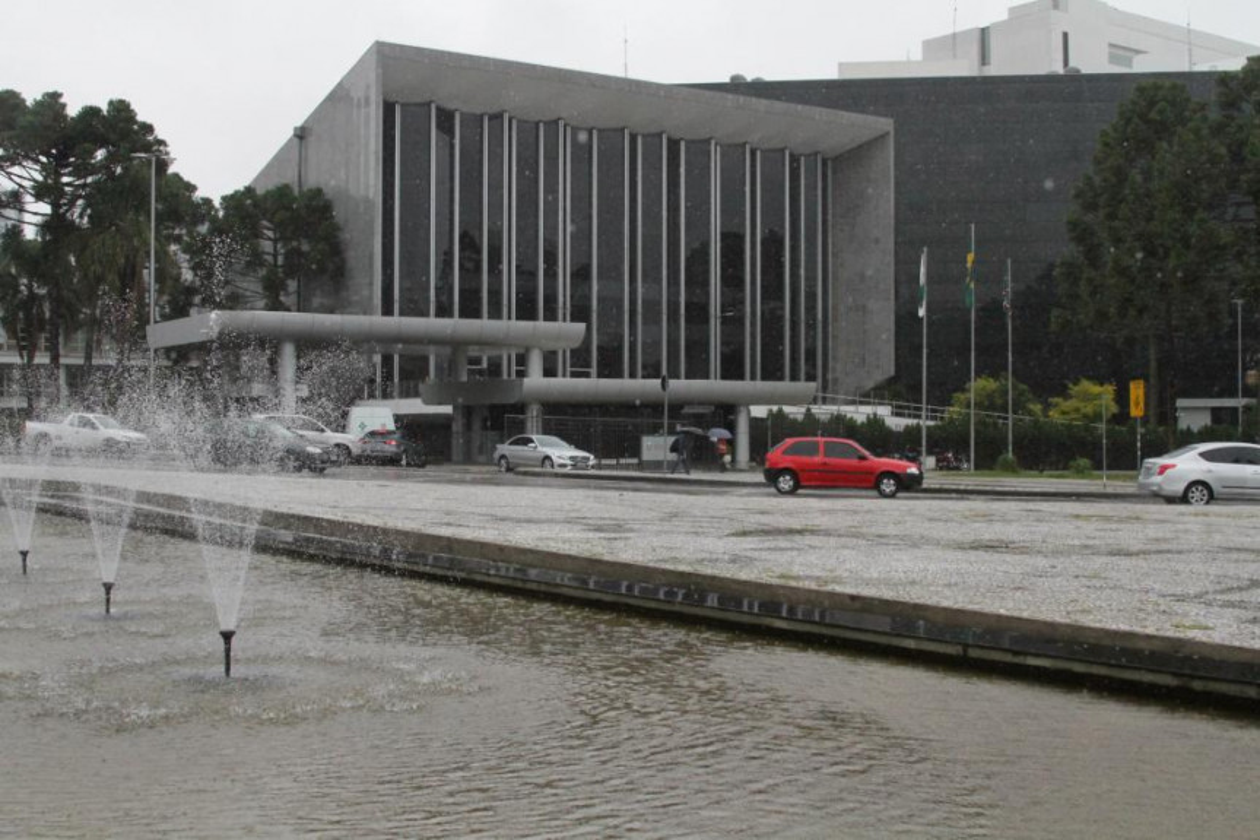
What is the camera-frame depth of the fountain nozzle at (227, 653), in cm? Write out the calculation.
Edge pixels: (227, 629), (227, 678)
True size across the line of sight: about 30.2 cm
Size in the image = 678 - 629 = 49 px
Focal length: about 1330 px
Depth = focal length * true size / size in the image = 1330 * 30.2 / 49 = 819.7 cm
